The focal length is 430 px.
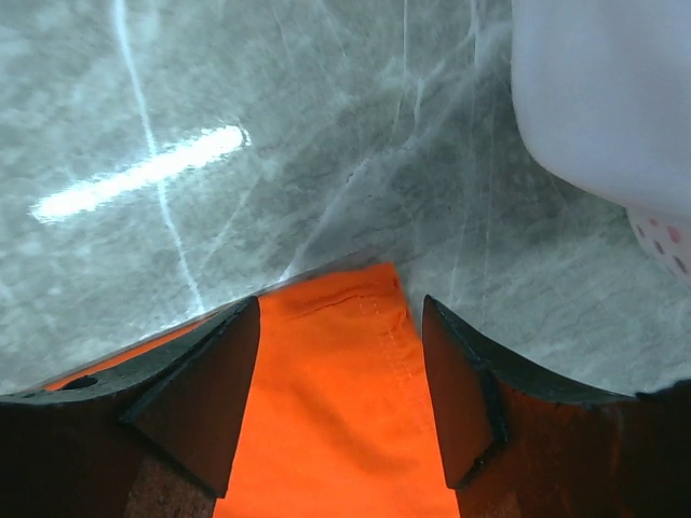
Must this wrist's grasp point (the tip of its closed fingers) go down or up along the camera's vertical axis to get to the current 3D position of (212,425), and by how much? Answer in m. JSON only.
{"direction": "down", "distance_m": 0.022}

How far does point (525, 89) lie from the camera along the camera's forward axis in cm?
10.8

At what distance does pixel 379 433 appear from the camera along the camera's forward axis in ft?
0.66

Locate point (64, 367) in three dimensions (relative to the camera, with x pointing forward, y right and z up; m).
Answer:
(0.184, -0.127, -0.048)

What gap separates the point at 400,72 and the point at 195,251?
0.10 m

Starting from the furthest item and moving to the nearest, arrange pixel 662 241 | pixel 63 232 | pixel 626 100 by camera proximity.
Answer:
pixel 63 232, pixel 662 241, pixel 626 100

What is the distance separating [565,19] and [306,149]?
0.09 meters

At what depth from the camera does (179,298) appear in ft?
0.57

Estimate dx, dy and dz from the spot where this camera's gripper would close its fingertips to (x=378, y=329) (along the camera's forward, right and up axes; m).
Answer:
(0.032, 0.016, -0.013)

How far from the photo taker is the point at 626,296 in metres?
0.18

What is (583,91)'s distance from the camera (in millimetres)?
86

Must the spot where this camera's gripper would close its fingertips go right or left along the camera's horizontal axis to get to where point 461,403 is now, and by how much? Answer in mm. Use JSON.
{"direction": "right", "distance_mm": 29}

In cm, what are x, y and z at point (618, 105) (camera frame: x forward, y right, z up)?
(8.0, 5.0, 2.9)

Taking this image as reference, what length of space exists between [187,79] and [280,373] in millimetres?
122

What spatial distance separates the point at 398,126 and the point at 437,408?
96 millimetres

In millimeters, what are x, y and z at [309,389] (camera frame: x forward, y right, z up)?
(191, -20, -59)

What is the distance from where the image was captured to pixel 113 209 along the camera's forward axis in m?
0.16

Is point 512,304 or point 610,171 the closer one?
point 610,171

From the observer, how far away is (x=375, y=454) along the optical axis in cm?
20.5

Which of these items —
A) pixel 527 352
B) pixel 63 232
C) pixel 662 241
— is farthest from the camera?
pixel 527 352

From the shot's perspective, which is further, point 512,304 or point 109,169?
point 512,304

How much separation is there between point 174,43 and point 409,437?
191 mm

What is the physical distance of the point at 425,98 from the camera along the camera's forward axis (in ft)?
0.49

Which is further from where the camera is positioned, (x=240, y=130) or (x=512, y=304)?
(x=512, y=304)

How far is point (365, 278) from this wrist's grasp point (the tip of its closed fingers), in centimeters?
2.7

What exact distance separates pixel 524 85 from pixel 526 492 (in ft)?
0.30

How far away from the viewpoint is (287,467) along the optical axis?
207 millimetres
